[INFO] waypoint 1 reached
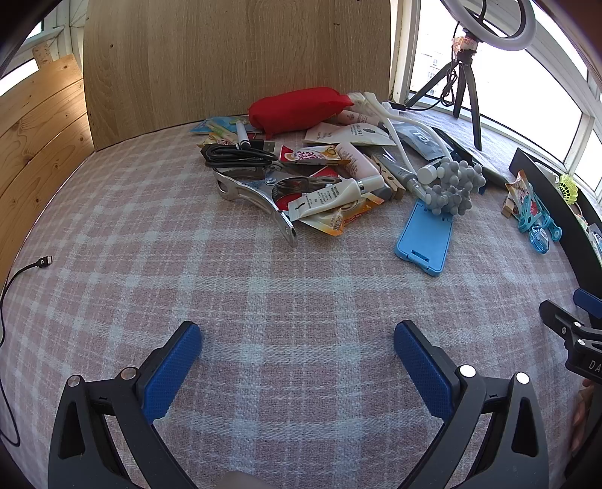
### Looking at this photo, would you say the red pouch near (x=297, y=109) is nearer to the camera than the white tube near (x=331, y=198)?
nope

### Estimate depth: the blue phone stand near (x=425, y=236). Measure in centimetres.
14.7

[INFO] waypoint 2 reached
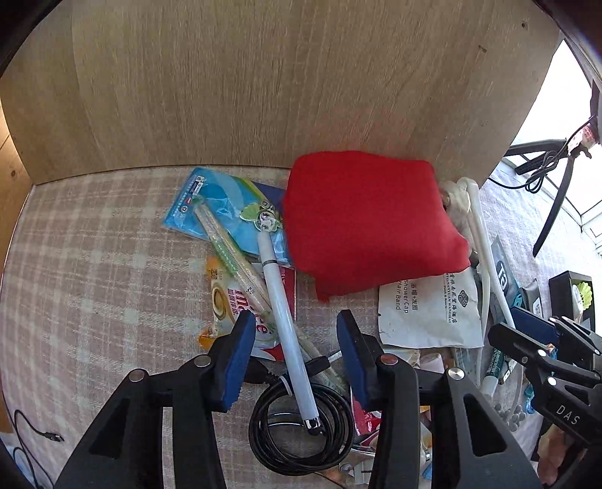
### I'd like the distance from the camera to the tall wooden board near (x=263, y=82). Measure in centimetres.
11.7

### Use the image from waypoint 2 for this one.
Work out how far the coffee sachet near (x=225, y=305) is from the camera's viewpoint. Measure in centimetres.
12.8

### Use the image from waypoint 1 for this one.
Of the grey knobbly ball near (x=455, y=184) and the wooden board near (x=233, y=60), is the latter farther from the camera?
yep

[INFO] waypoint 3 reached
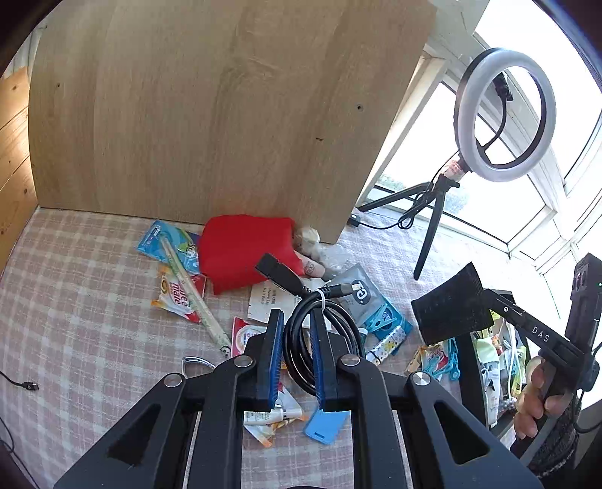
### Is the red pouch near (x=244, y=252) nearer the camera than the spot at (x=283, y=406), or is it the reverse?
spot at (x=283, y=406)

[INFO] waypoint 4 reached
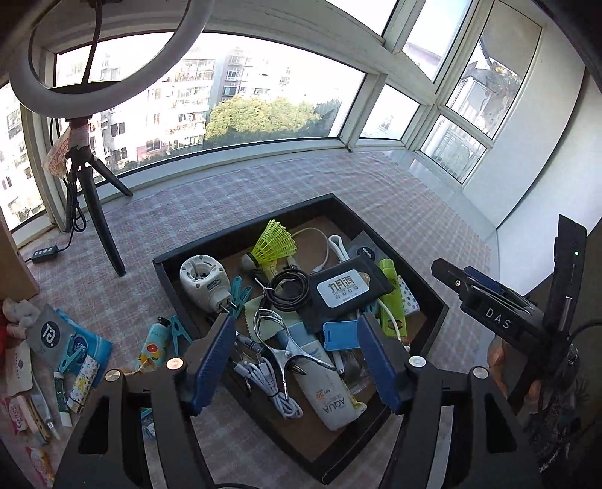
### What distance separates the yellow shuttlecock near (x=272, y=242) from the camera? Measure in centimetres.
32.5

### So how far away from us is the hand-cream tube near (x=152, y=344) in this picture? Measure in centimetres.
21.1

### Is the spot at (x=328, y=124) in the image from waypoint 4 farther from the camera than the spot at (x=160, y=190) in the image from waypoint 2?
yep

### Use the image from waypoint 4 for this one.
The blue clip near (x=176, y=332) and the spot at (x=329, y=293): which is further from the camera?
spot at (x=329, y=293)

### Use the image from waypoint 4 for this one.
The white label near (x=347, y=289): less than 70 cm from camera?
yep

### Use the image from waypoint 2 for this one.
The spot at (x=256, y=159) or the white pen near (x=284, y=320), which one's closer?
white pen near (x=284, y=320)

